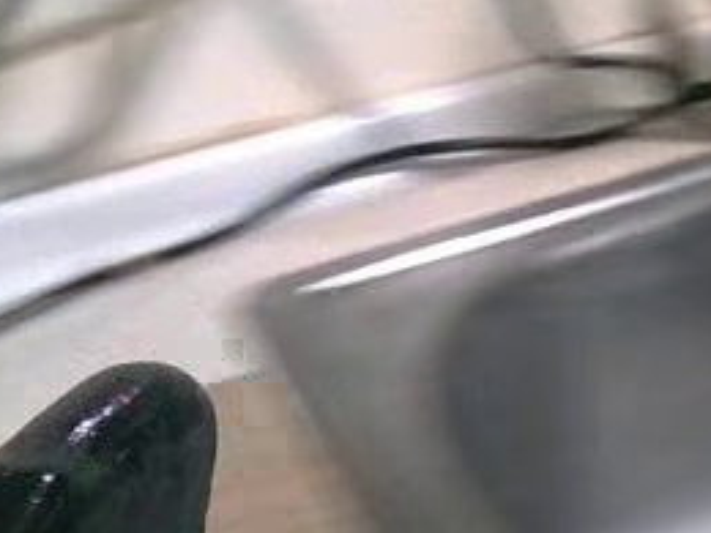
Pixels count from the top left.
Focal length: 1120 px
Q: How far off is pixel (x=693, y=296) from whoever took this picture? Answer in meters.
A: ~0.468 meters
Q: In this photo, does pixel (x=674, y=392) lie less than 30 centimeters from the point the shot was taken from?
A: no
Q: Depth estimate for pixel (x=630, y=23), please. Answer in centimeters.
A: ~53.9 centimeters
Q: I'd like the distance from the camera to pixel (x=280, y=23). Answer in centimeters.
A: ~48.1 centimeters
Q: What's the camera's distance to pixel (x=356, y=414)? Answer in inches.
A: ~13.7 inches
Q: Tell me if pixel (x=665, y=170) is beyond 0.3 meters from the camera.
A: yes
